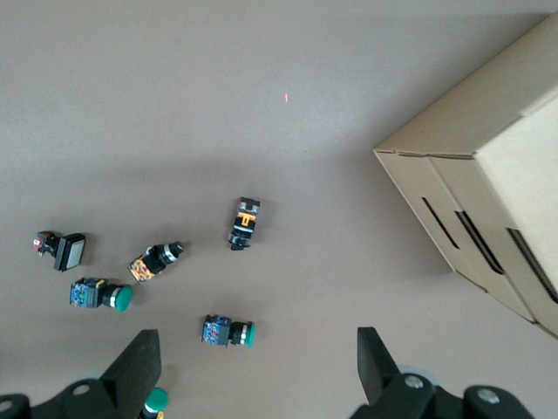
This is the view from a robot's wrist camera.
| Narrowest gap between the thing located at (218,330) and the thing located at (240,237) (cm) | 11 |
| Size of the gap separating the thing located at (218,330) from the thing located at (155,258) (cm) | 10 |
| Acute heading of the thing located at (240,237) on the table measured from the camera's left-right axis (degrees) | 75 |
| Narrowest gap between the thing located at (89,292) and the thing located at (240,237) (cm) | 16 |
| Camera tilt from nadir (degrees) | 11 |
